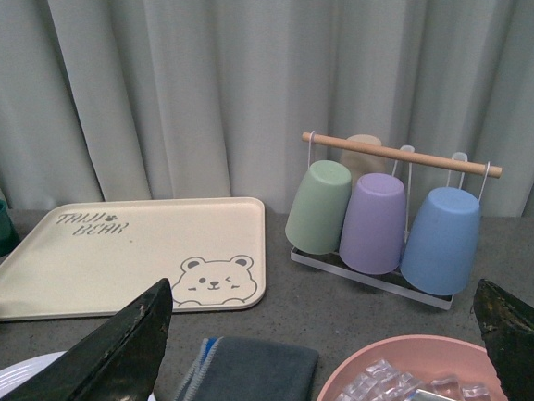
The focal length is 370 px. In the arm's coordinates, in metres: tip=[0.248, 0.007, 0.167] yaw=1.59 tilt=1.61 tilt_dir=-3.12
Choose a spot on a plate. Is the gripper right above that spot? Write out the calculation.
Plate: pixel (10, 377)
Going straight down, the gripper lands: below the picture
Offset right in the picture ≈ -0.291 m
Offset up in the picture ≈ 0.165 m
Picture right, in the arm's axes = (cos(yaw), sin(yaw)) = (cos(1.59), sin(1.59)) = (-0.019, 1.000)
Picture up, in the arm's axes = (-sin(yaw), cos(yaw)) = (-1.000, -0.019)
Move = offset right × picture right + offset up × picture up = -0.291 × (-0.019, 1.000) + 0.165 × (-1.000, -0.019) = (-0.159, -0.294) m
Target = tip + move = (0.248, 0.007) + (-0.159, -0.294) = (0.089, -0.287) m
Length of the move = √((-0.159)² + (-0.294)²) = 0.334 m
Lined up (within 0.02 m)? 0.334 ≥ 0.02, so no
